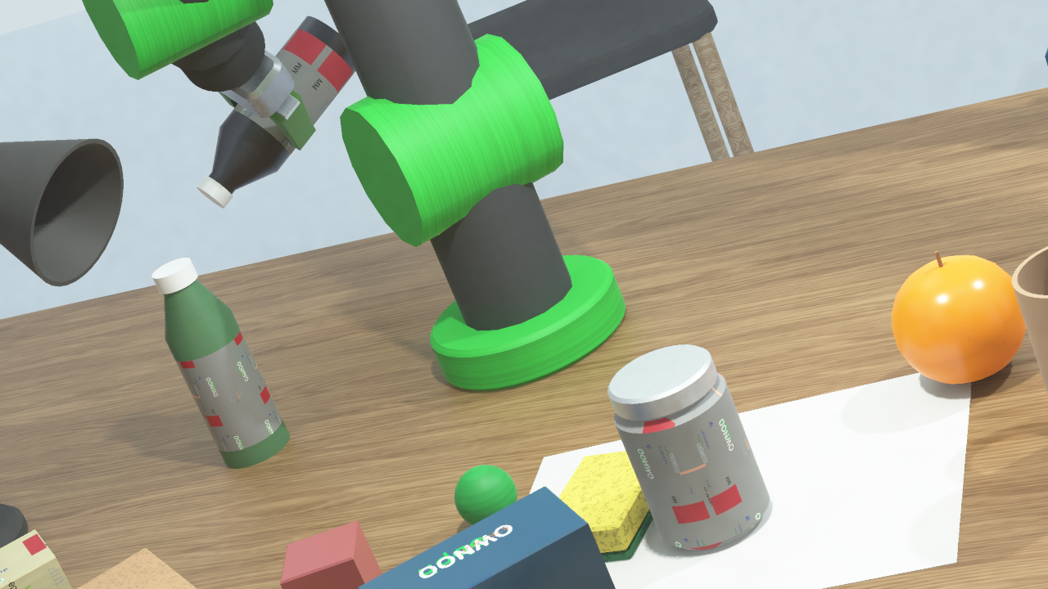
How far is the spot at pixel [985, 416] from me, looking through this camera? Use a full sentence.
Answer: The spot at pixel [985, 416] sits 132 cm from the camera.
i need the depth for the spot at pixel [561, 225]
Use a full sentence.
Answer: The spot at pixel [561, 225] has a depth from the camera of 186 cm.
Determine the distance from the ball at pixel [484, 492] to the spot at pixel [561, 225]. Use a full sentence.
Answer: The spot at pixel [561, 225] lies at a distance from the ball at pixel [484, 492] of about 50 cm.
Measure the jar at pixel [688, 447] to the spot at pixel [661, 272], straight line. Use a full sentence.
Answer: Measured in 3D, the distance from the jar at pixel [688, 447] to the spot at pixel [661, 272] is 44 cm.
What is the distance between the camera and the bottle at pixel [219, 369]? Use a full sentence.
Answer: The distance between the lens and the bottle at pixel [219, 369] is 163 cm.
